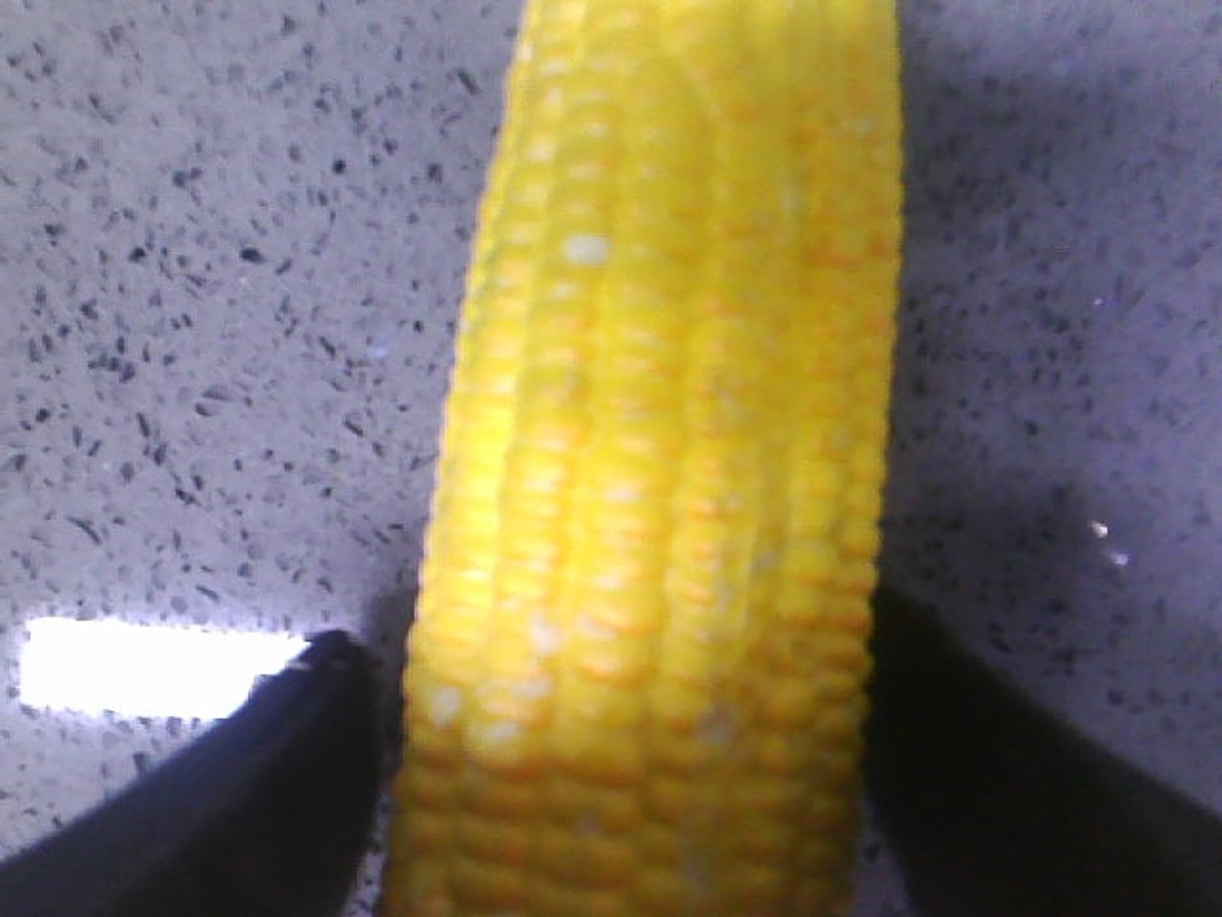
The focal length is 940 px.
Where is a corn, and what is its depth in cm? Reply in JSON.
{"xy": [638, 667], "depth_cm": 8.5}
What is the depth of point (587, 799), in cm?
8.5
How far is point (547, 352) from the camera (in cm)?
8.9
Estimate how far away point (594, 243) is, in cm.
9.0
